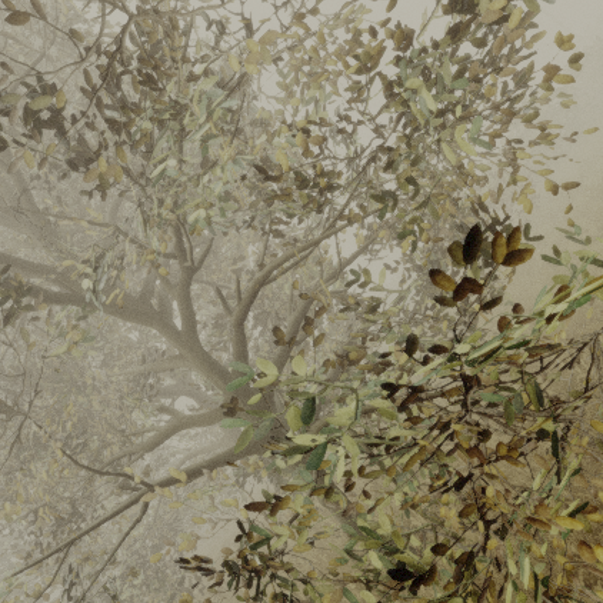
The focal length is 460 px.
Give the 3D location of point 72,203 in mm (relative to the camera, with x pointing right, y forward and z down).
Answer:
(-4158, 8377, -1712)

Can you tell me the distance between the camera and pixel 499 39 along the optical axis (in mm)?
3079

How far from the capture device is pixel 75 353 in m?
4.38

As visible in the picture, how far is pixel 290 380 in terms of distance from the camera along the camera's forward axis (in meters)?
2.21

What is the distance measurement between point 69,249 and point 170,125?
316 cm

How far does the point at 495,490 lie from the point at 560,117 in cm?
2488

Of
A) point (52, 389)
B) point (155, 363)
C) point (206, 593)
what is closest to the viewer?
point (155, 363)

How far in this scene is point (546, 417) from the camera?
7.27ft

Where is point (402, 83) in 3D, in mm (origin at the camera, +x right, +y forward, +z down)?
(660, 3218, -1417)

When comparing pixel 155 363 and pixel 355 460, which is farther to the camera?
pixel 155 363

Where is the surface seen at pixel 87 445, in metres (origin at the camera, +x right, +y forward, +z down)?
(-3.59, 7.35, 2.44)

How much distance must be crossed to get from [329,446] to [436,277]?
3.07 metres

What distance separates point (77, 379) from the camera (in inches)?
322

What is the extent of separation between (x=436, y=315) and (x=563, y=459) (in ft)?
10.9

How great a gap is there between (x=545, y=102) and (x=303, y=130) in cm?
186

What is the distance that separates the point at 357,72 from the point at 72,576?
236 inches

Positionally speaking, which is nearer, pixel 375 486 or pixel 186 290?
pixel 186 290

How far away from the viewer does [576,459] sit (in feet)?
7.27

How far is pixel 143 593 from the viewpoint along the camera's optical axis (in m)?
10.9

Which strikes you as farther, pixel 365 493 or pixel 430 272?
pixel 365 493

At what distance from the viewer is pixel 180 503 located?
4330 mm

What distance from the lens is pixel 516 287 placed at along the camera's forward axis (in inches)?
457

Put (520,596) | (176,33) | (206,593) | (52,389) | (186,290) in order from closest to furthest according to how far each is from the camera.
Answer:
(520,596), (176,33), (186,290), (52,389), (206,593)
